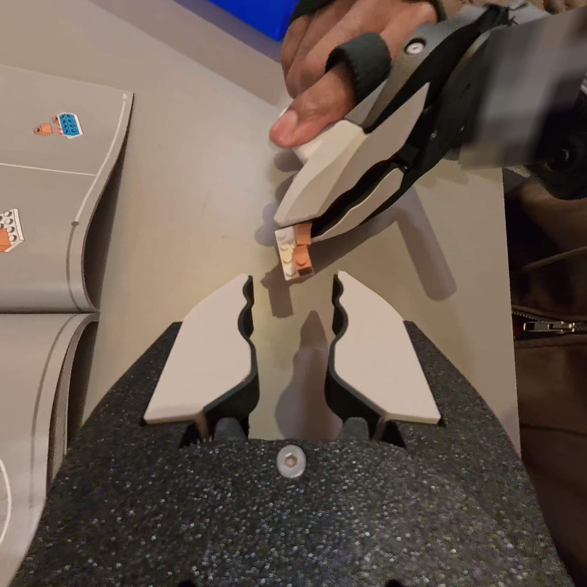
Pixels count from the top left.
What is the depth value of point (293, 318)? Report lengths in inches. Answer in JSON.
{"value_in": 7.1}
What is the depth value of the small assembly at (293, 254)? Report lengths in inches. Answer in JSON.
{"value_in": 5.1}
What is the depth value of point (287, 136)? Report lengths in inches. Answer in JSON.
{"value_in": 4.7}
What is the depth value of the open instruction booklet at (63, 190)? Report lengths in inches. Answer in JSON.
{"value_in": 5.6}
